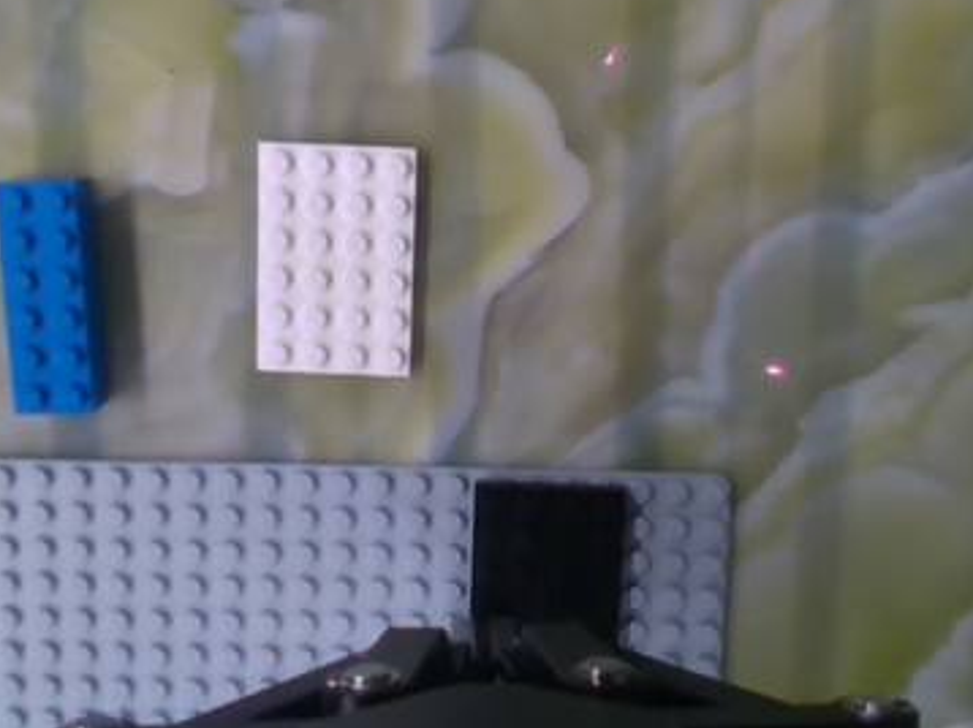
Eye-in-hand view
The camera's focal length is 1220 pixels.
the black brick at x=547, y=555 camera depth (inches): 10.3
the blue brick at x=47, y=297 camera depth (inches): 9.7
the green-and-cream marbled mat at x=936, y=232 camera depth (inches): 10.1
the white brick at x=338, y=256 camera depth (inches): 9.9
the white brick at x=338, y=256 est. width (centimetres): 3.4
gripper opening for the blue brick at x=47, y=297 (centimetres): 1.8
